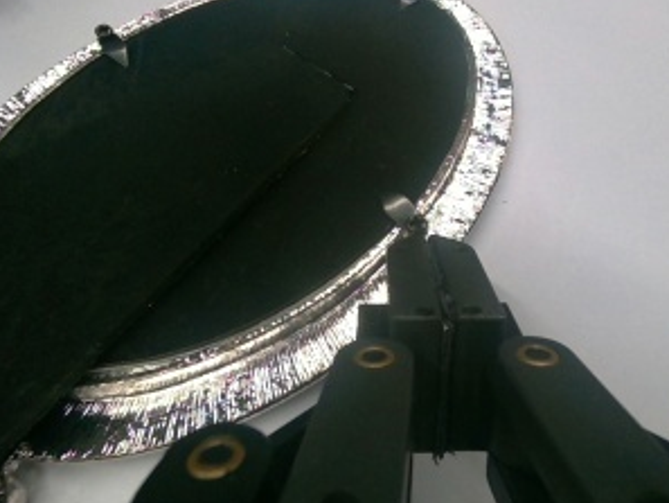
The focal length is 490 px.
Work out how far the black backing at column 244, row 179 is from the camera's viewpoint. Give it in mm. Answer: 130 mm
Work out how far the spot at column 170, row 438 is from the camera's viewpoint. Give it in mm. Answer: 94 mm
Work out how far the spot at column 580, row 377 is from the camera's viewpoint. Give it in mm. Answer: 60 mm
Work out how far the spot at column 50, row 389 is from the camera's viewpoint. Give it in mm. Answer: 101 mm
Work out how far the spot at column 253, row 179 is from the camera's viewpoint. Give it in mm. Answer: 128 mm
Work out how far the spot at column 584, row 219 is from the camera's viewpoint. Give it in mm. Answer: 123 mm
